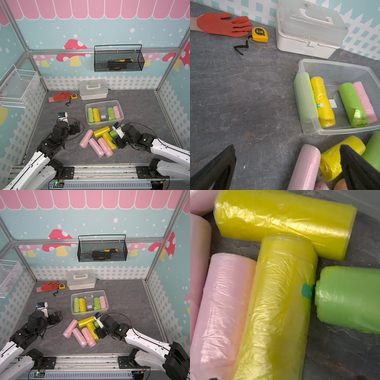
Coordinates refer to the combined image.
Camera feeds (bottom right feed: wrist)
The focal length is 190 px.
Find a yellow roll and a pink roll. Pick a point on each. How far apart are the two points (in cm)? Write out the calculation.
Yellow roll: at (276, 325), depth ≈ 14.6 cm
Pink roll: at (220, 320), depth ≈ 16.5 cm
Gap in the image plane ≈ 5.0 cm
Depth gap = 16.5 − 14.6 = 1.9 cm
Total distance = √(gap in the image plane² + depth gap²) = √(5.0² + 1.9²) = 5.3 cm
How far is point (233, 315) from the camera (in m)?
0.167
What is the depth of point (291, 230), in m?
0.169
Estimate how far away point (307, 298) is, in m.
0.159
